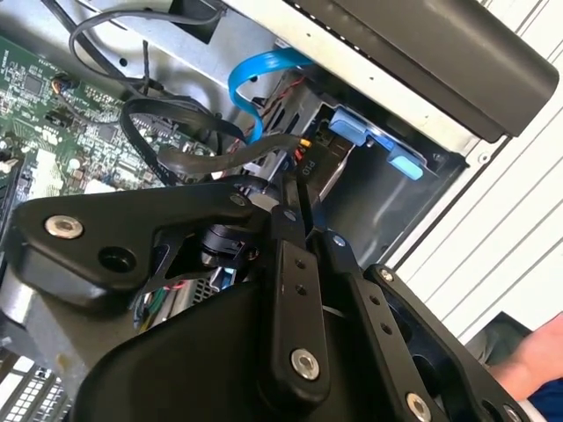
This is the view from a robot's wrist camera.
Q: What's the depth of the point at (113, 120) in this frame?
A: The camera is separated from the point at (113, 120) by 11.0 inches.
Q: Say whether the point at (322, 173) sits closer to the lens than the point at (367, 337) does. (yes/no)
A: no
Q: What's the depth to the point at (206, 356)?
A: In this image, the depth of the point at (206, 356) is roughly 2.6 inches.
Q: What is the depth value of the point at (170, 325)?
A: Looking through the camera, the point at (170, 325) is about 2.7 inches away.
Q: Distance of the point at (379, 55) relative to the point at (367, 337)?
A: From the point at (367, 337) to the point at (379, 55) it is 3.8 inches.
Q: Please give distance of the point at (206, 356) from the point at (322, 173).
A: From the point at (206, 356) to the point at (322, 173) it is 4.4 inches.
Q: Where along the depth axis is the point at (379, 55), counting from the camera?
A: Measured from the camera, the point at (379, 55) is 4.9 inches away.
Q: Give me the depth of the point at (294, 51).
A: Along the camera's viewing axis, the point at (294, 51) is 5.3 inches out.
